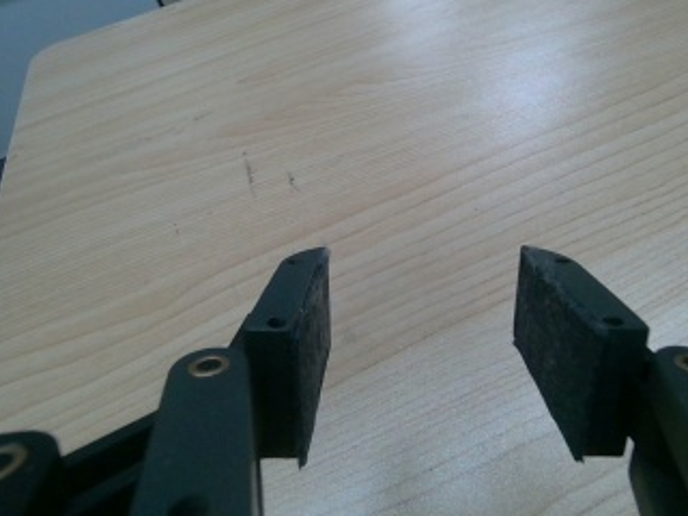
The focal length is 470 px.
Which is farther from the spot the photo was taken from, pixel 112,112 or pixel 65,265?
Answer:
pixel 112,112
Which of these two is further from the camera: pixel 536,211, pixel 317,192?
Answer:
pixel 317,192
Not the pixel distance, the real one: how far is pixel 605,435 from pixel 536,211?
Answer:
about 14.1cm
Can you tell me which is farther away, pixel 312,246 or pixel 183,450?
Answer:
pixel 312,246
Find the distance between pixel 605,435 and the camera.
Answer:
about 7.5cm
